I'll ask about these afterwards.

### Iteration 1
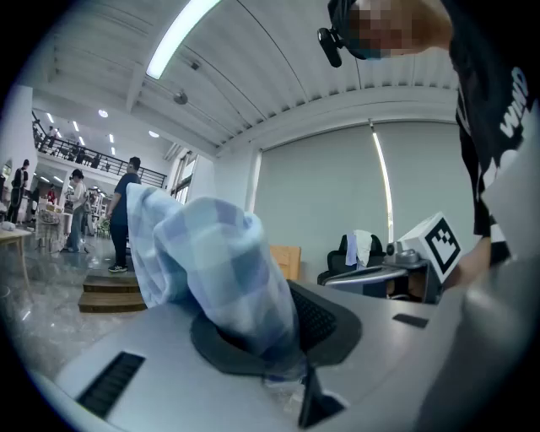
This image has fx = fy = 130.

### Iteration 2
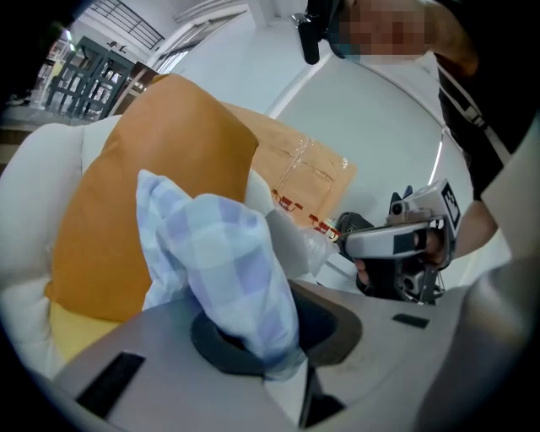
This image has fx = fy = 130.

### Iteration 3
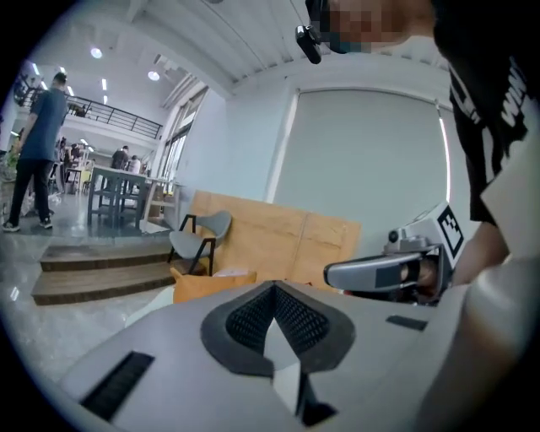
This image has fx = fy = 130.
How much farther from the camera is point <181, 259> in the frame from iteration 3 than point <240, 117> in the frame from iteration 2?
0.50 meters

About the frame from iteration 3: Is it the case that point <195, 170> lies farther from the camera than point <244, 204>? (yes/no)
yes

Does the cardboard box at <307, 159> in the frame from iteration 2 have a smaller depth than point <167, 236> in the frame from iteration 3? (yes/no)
yes

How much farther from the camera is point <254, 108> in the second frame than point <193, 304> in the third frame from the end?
0.88 meters

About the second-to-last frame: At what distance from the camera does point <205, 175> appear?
around 0.20 meters

